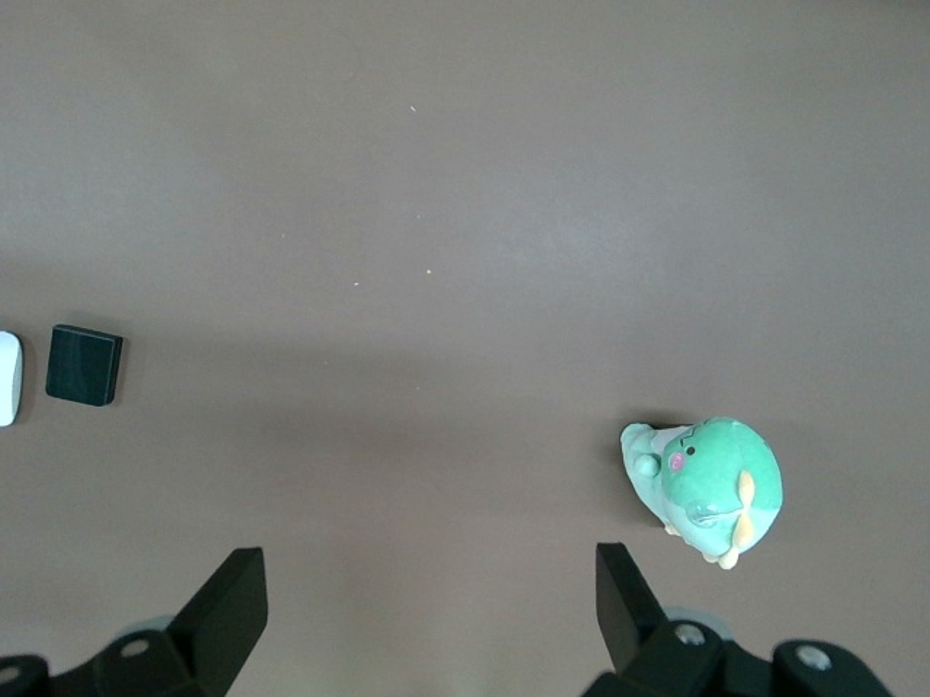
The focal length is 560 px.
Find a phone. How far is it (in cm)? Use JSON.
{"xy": [85, 363], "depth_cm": 63.9}
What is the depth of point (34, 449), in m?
0.670
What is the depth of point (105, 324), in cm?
65.0
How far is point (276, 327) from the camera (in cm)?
64.7
